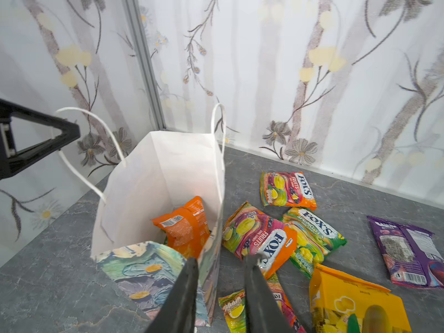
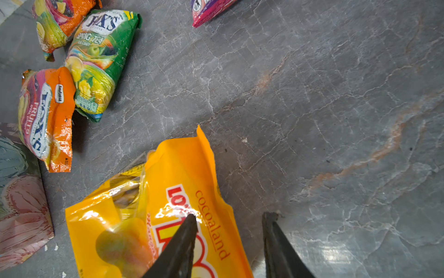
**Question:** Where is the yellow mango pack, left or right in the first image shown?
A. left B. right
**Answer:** B. right

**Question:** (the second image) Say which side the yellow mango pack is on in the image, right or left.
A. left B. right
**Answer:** A. left

